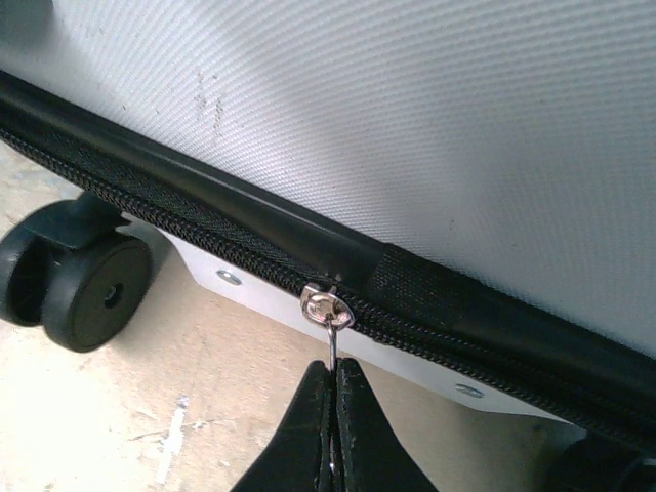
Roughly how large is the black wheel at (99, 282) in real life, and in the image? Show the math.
True size ≈ 5.3 cm
Endpoints: (65, 346), (126, 236)
Size in pixels = √((126 − 65)² + (346 − 236)²) = 126 px
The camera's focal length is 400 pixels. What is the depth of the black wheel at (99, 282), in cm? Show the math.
Depth = focal length × true size / size in pixels = 400 × 5.3 / 126 = 16.8 cm
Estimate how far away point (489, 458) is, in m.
0.20
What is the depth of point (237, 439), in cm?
19.2
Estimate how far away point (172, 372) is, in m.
0.20
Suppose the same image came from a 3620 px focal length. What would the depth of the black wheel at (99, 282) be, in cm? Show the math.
Depth = focal length × true size / size in pixels = 3620 × 5.3 / 126 = 152.3 cm
